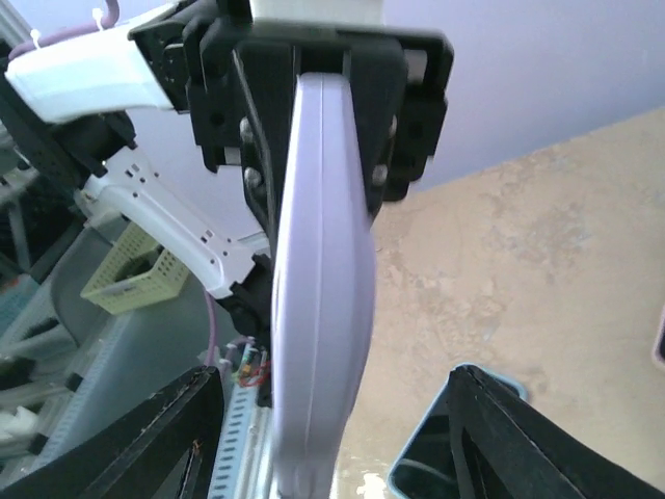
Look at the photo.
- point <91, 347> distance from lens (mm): 846
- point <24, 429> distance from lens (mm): 720
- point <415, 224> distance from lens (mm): 664
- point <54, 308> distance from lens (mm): 928
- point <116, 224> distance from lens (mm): 1258
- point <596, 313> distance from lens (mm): 422
